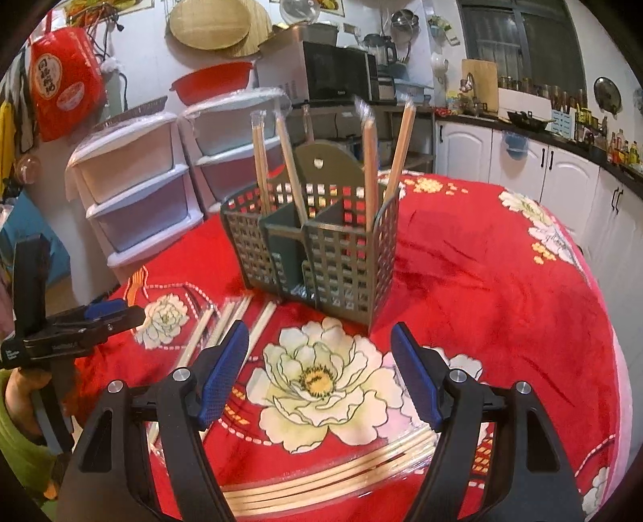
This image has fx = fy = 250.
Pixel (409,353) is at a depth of 8.9cm.
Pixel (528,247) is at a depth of 28.8cm.
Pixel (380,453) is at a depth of 13.1cm.
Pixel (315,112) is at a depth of 76.0cm.
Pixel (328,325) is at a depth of 23.3cm.
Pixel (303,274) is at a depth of 23.8cm.
